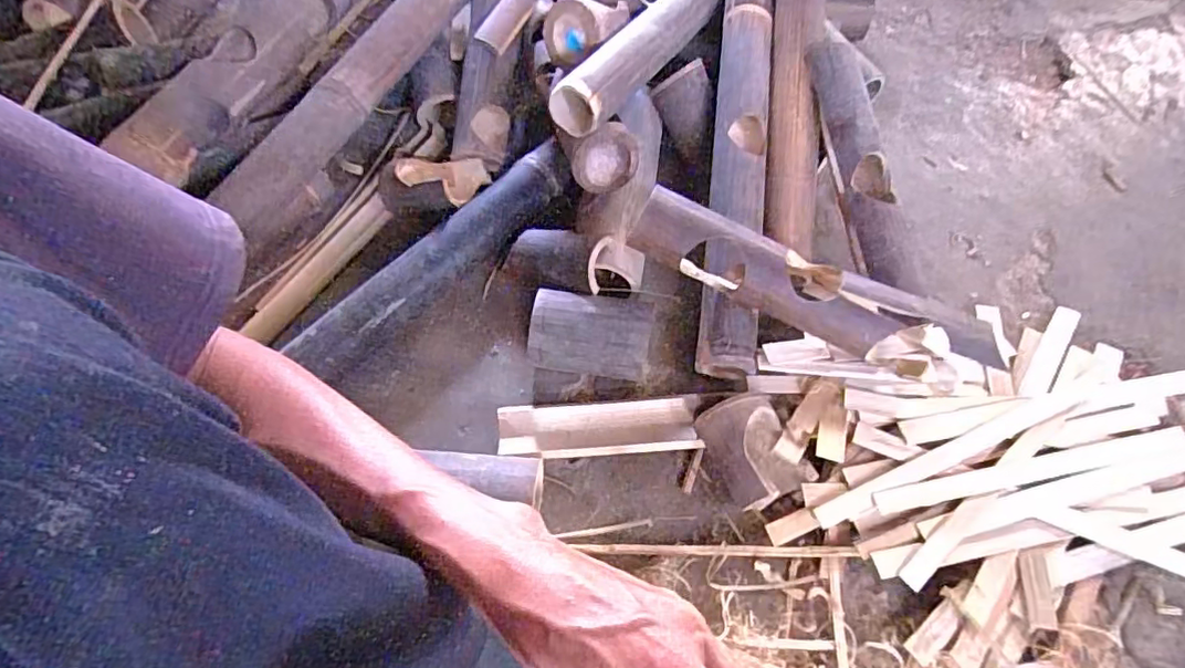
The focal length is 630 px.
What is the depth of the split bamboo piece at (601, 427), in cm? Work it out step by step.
Endpoints: (498, 435), (694, 422)
Real size ≈ 20.5 cm
Size in the image = √((694 - 498)² + (435 - 422)²) = 196 px
Distance = focal length · real size / size in the image = 630 · 20.5 / 196 = 65.9 cm
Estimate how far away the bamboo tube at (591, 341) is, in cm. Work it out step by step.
Endpoints: (528, 326), (650, 343)
Real size ≈ 13.2 cm
Size in the image = √((650 - 528)² + (343 - 326)²) = 123 px
Distance = focal length · real size / size in the image = 630 · 13.2 / 123 = 67.6 cm
